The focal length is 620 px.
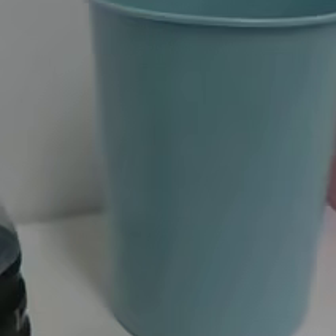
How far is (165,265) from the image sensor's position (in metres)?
0.380

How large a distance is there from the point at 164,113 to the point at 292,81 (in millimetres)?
68

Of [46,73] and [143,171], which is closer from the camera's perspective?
[143,171]

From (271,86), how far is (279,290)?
0.139m

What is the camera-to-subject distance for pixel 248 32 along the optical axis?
12.04 inches

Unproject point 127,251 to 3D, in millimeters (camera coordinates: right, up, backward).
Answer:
(-26, -54, -401)

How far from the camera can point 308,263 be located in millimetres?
404

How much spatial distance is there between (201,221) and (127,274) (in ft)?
0.264

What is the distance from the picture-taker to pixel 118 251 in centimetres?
41.3

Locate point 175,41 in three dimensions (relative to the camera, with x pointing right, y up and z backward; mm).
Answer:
(4, 60, -316)

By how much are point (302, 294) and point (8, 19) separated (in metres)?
0.303

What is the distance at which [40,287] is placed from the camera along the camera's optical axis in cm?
48.2

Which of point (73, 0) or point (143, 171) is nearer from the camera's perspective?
point (143, 171)

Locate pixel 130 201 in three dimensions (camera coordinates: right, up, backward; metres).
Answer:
(-0.022, -0.021, -0.380)

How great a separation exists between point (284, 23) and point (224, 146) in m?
0.069

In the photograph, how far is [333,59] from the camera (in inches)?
13.10

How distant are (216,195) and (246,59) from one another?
7.8cm

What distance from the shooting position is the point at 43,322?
44.3cm

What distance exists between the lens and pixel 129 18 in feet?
1.065

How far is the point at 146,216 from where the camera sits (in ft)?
1.228
